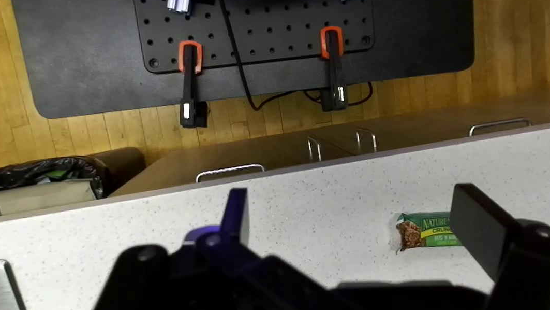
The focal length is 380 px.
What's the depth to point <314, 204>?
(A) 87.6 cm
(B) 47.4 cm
(B)
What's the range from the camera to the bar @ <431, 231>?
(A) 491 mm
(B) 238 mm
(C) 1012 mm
(A)
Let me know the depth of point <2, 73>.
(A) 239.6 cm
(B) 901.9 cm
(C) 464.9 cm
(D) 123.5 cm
(D)
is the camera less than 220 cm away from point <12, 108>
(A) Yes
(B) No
(A)
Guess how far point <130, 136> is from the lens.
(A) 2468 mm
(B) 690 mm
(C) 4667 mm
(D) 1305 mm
(D)
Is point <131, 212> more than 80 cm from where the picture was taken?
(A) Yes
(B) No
(B)
